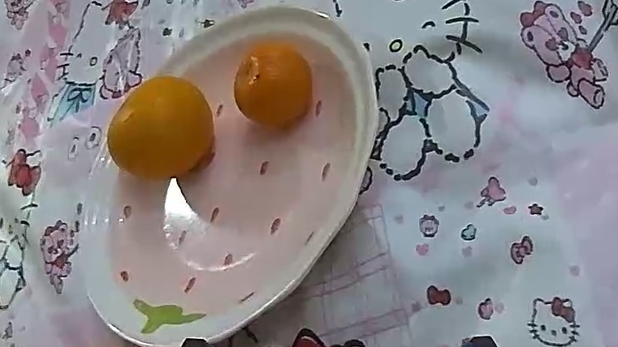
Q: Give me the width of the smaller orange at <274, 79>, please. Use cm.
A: 4.0 cm
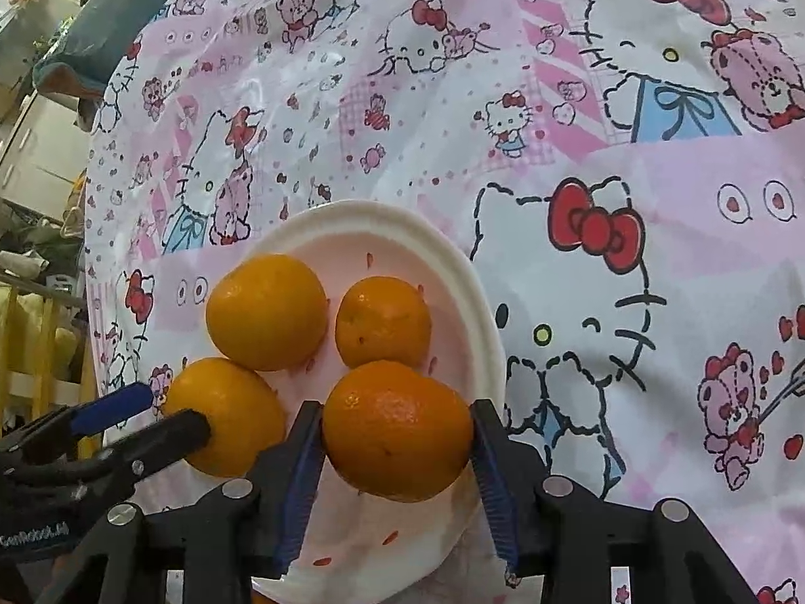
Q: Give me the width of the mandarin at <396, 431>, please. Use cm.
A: 4.0 cm
